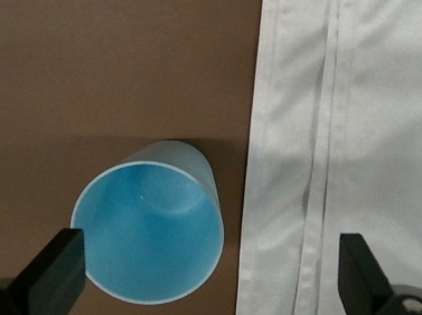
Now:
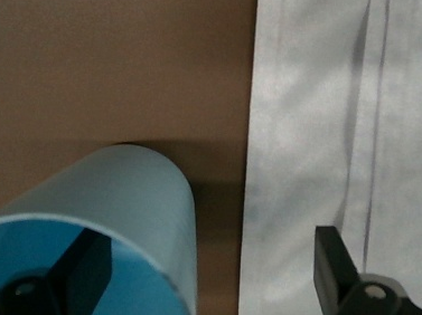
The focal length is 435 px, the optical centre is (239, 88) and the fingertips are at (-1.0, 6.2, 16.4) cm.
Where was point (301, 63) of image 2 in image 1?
[283, 91]
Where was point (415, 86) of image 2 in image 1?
[353, 107]
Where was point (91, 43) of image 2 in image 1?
[150, 74]
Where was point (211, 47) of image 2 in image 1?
[227, 80]
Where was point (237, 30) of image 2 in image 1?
[244, 70]
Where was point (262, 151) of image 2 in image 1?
[258, 147]
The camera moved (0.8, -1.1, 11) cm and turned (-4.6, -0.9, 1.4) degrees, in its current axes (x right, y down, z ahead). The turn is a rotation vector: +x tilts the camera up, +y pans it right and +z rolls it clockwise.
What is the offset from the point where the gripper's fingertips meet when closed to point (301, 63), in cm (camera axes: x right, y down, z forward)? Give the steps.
Same point in image 1: (283, 91)
Lens distortion: small, but the parallax is too slight for a reliable depth
Depth: about 17.9 cm
Right of the camera = (x - centre x) * depth / focal length = (301 - 239) * 17.9 / 435 = 2.6 cm
Down from the camera = (y - centre y) * depth / focal length = (63 - 88) * 17.9 / 435 = -1.0 cm
From the fingertips = (right, down, depth) - fingertips = (2.6, -1.0, 17.9) - (-1.0, 6.2, 16.4) = (3.6, -7.2, 1.5) cm
Between the fingers? no
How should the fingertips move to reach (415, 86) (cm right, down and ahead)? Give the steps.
Same point in image 1: (353, 107)
Lens distortion: small
With the camera's turn undone = (353, 107) rotated by (4.6, 0.9, -1.4) degrees = (360, 69)
Parallax in x = 360 - 415 = -55 px
Pixels from centre = 360 - 239 = 121 px
Depth = (focal length * move right - pixels from centre * move ahead) / parallax = (435 * 0.8 - 121 * 11) / (-55) = (348 - 1331) / (-55) = -983 / (-55) = 17.9 cm
Right of the camera = (x - centre x) * depth / focal length = (415 - 239) * 17.9 / 435 = 7.2 cm
Down from the camera = (y - centre y) * depth / focal length = (86 - 88) * 17.9 / 435 = -0.1 cm
From the fingertips = (right, down, depth) - fingertips = (7.2, -0.1, 17.9) - (-1.0, 6.2, 16.4) = (8.2, -6.3, 1.5) cm
Between the fingers? no
